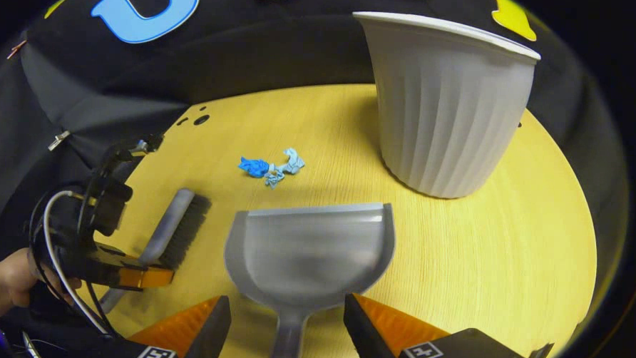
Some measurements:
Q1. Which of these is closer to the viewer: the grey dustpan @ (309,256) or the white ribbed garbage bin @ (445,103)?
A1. white ribbed garbage bin

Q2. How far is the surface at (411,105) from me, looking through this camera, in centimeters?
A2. 19.8

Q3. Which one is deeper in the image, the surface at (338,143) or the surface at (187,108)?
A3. surface at (187,108)

